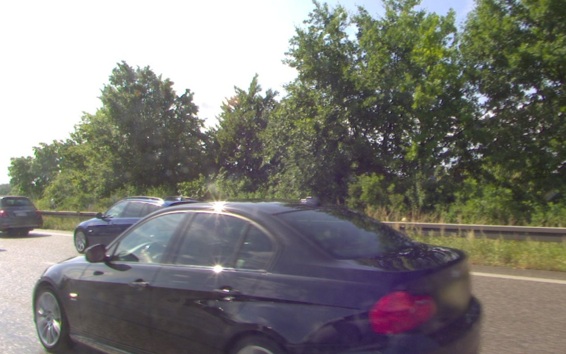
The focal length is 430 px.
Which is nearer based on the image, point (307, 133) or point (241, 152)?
point (307, 133)

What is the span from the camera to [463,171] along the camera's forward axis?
19117mm

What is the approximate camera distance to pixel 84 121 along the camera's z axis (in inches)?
1166

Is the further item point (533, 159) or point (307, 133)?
point (307, 133)

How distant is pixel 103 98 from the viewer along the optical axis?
85.5 ft

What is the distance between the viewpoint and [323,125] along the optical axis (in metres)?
18.6

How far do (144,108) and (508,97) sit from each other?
62.8 ft

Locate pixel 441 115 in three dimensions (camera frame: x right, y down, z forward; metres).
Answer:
(5.42, -2.02, 14.60)

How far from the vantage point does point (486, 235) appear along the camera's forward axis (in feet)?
31.4

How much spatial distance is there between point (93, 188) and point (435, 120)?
70.7ft

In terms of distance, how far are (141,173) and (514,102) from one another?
18.9m

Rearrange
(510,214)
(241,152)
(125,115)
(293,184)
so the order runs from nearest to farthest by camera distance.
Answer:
(510,214) → (293,184) → (241,152) → (125,115)

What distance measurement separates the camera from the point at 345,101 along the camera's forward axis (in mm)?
18735

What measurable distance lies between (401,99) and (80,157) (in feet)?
72.9

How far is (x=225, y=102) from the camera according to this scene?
25696 millimetres

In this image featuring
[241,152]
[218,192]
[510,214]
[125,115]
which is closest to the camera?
[510,214]

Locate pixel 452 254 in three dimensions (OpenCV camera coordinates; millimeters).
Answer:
(3824, 1681, 9501)

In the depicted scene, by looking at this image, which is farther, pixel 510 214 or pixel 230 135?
pixel 230 135

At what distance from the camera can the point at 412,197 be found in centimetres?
1402

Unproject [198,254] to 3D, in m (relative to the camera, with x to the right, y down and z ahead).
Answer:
(-0.74, 0.66, 3.87)

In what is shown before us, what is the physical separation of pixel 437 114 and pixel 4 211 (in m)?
15.9

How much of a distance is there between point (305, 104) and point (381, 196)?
6551mm

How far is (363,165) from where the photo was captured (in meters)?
17.3
